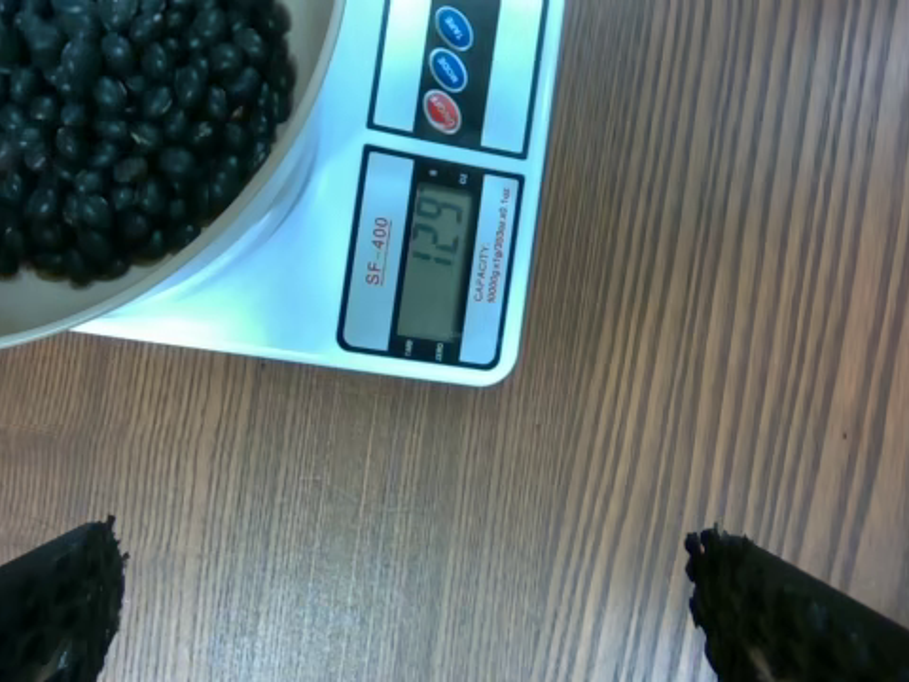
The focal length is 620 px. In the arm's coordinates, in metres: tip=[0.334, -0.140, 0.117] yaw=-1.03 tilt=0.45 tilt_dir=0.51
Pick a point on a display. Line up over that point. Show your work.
Display: pixel (434, 271)
Spot straight below the gripper: (416, 436)
Offset right in the image ~ 0.005 m
Offset up in the image ~ 0.057 m
Image right, in the arm's axes = (cos(yaw), sin(yaw)) = (cos(-1.03), sin(-1.03)) = (0.515, -0.857)
Image up, in the arm's axes = (-sin(yaw), cos(yaw)) = (0.857, 0.515)
Move = offset right * image right + offset up * image up = 0.005 * (0.515, -0.857) + 0.057 * (0.857, 0.515) = (0.051, 0.025) m
Goal = tip + move = (0.334, -0.140) + (0.051, 0.025) = (0.385, -0.115) m
Distance to move = sqrt(0.051**2 + 0.025**2) = 0.057 m
Lined up already (within 0.02 m)? 0.057 >= 0.02, so no
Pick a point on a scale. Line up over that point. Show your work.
Scale: pixel (379, 285)
Spot straight below the gripper: (416, 436)
Offset right in the image ~ -0.012 m
Offset up in the image ~ 0.053 m
Image right, in the arm's axes = (cos(yaw), sin(yaw)) = (cos(-1.03), sin(-1.03)) = (0.515, -0.857)
Image up, in the arm's axes = (-sin(yaw), cos(yaw)) = (0.857, 0.515)
Move = offset right * image right + offset up * image up = -0.012 * (0.515, -0.857) + 0.053 * (0.857, 0.515) = (0.039, 0.038) m
Goal = tip + move = (0.334, -0.140) + (0.039, 0.038) = (0.373, -0.102) m
Distance to move = sqrt(0.039**2 + 0.038**2) = 0.054 m
Lined up already (within 0.02 m)? 0.054 >= 0.02, so no
